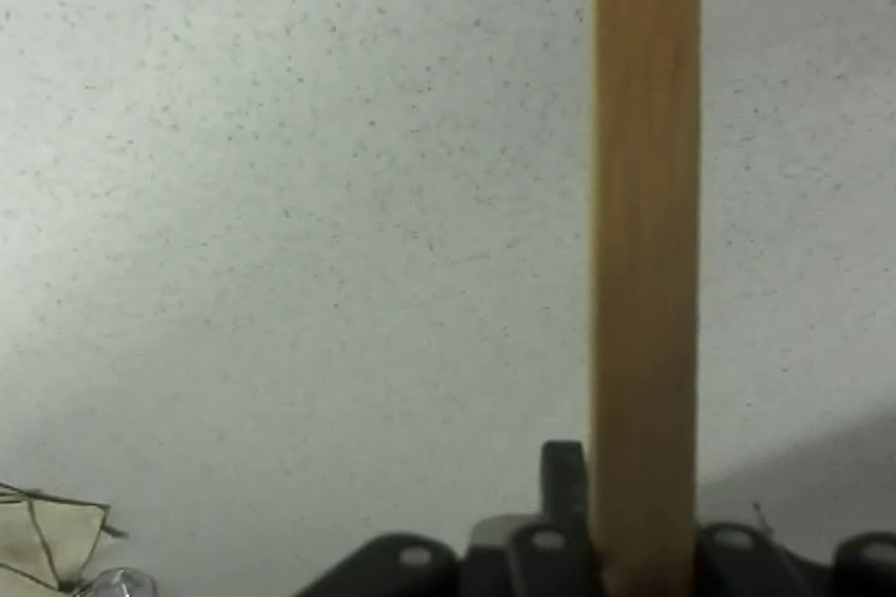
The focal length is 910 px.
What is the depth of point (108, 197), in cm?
35.8
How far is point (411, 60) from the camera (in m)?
0.309
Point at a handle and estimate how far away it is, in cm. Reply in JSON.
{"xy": [647, 248], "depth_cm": 11.5}
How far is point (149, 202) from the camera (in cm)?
35.9
